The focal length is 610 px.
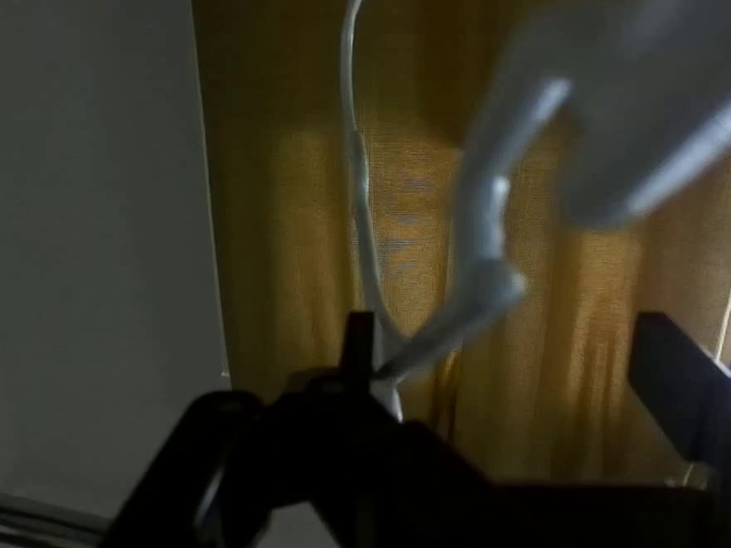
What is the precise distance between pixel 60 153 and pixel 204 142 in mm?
482

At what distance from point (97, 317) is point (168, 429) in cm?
33.5

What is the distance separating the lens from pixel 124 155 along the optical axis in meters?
1.288

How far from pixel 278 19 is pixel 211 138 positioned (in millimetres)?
232

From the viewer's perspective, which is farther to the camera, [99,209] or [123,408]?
[123,408]

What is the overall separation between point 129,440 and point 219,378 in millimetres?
400

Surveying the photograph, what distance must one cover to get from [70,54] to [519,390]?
42.97 inches

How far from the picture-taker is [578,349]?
3.277ft

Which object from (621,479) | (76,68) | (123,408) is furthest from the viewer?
(123,408)

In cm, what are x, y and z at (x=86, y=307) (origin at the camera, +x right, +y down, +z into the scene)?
(-67.2, 8.0, 149.9)

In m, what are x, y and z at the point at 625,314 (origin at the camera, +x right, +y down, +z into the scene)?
(0.417, 0.065, 0.960)

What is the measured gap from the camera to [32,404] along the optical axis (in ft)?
5.610

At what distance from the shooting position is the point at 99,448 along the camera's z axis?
1.696 metres

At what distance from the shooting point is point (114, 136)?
1279mm

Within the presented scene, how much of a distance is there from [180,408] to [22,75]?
0.827 meters

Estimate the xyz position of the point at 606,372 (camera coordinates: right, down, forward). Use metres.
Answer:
(0.404, 0.165, 1.004)

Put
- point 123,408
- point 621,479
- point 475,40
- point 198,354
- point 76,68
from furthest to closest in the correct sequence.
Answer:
point 123,408
point 198,354
point 76,68
point 621,479
point 475,40

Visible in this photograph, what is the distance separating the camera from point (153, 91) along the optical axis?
3.936 ft

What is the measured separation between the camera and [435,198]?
94.8 cm

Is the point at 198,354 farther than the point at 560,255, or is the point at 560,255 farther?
the point at 198,354

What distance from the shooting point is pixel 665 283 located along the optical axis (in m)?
0.901

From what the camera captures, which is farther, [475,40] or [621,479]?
[621,479]

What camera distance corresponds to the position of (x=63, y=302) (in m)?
1.519
